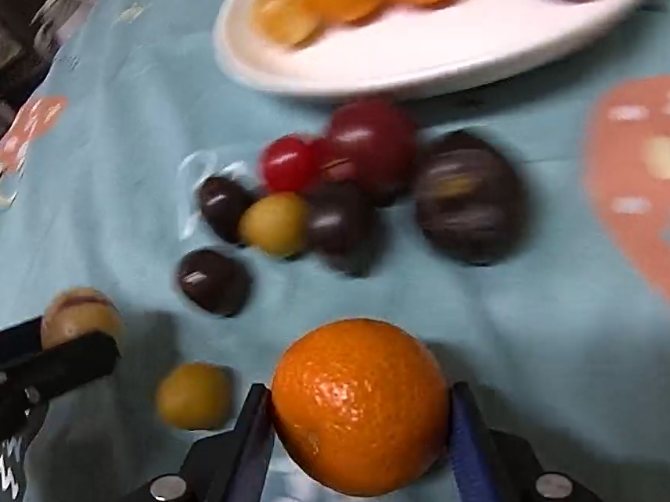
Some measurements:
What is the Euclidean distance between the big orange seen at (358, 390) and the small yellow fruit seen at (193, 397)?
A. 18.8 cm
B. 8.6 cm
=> B.
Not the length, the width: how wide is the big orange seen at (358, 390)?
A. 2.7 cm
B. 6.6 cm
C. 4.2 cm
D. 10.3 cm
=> C.
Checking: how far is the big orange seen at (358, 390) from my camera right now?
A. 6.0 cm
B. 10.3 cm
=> B.
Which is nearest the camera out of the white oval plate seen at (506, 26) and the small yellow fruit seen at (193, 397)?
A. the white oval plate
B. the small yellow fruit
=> B.
